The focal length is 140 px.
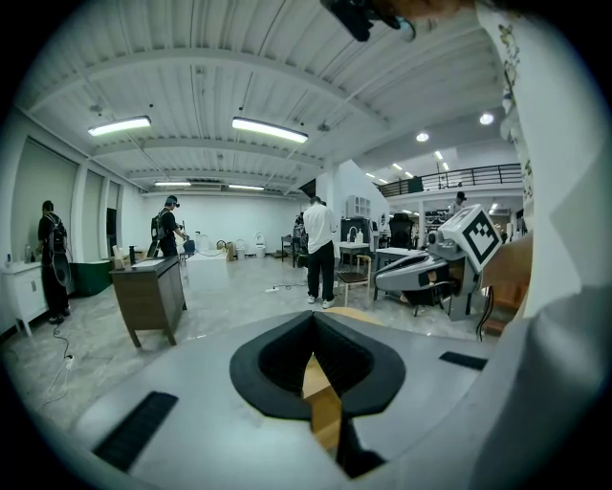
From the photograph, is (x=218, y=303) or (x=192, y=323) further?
(x=218, y=303)

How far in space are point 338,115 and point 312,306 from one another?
2967mm

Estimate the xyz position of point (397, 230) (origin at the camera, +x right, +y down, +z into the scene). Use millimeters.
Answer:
(1896, -277, 2826)

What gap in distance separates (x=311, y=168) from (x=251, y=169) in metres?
1.80

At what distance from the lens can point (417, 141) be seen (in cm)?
375.0

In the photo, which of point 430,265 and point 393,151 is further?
point 393,151

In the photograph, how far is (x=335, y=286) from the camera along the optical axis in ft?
7.62

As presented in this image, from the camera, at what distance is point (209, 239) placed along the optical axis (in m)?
4.71

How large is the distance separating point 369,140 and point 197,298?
397.8cm

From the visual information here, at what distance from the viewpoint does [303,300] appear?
6.925 ft

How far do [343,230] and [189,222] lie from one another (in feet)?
17.15

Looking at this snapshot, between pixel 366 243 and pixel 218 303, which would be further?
pixel 366 243

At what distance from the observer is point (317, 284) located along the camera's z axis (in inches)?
80.53

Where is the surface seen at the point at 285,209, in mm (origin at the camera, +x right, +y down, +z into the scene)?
(-1018, -1442, 5976)

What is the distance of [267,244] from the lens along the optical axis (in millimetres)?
5748

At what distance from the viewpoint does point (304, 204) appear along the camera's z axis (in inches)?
246.44

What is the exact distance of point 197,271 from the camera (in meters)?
2.17
